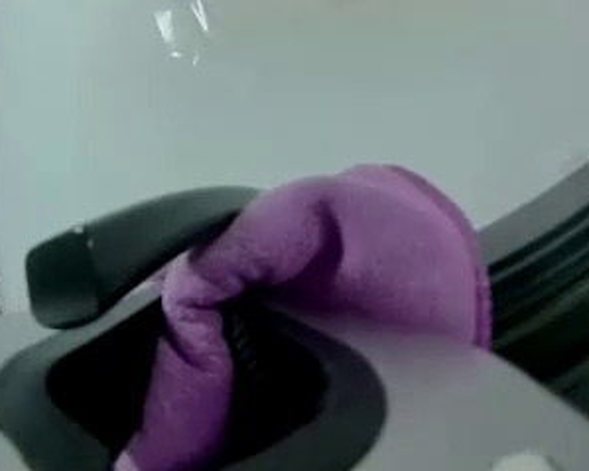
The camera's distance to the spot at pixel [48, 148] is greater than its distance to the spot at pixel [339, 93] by 6 cm.
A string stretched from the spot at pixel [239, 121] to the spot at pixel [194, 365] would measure 15 cm.
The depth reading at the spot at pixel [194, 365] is 10 cm.
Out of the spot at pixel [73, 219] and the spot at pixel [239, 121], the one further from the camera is the spot at pixel [73, 219].
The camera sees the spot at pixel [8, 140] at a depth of 24 cm.
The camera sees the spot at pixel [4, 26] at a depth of 23 cm.
